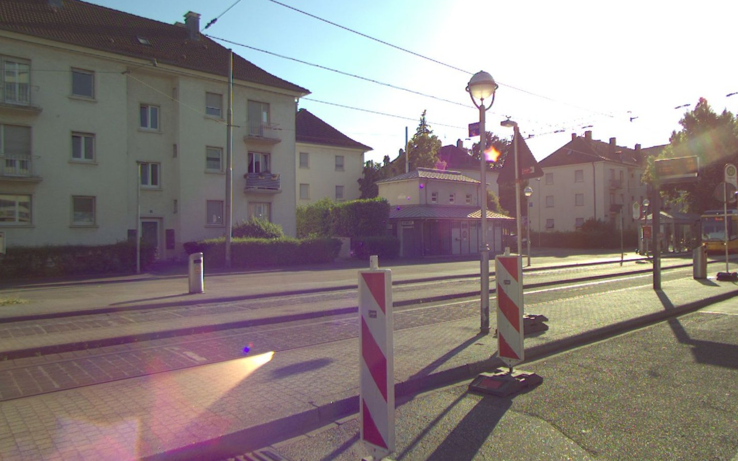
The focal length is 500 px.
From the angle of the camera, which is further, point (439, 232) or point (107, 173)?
point (439, 232)

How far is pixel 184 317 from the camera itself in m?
9.31

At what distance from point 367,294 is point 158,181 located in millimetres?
18396

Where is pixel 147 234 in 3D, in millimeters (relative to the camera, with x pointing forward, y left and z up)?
(26227, 11555, -224)

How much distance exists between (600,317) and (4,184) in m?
23.8

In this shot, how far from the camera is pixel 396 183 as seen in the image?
3714 centimetres

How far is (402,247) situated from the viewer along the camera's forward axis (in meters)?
34.2

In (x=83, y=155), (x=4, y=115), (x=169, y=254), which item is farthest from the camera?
(x=169, y=254)

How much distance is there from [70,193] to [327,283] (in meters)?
15.0

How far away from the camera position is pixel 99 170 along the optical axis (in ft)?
78.7

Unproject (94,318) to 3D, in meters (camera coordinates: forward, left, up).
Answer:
(9.98, 5.42, -1.68)

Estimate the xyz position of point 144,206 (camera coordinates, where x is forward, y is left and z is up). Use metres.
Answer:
(25.87, 11.57, 1.16)

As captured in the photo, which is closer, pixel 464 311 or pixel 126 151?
pixel 464 311

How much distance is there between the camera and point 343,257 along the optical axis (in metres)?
30.5

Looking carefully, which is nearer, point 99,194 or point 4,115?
point 4,115

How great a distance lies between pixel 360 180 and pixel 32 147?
31105 mm

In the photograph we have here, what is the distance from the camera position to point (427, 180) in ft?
117

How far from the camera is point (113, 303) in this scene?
1134 centimetres

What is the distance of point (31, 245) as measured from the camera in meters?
22.2

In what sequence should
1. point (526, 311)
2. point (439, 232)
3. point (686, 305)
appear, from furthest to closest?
1. point (439, 232)
2. point (686, 305)
3. point (526, 311)

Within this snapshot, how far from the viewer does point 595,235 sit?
52.2 m

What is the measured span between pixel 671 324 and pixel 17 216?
24.6m

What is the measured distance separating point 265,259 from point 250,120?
9100 mm
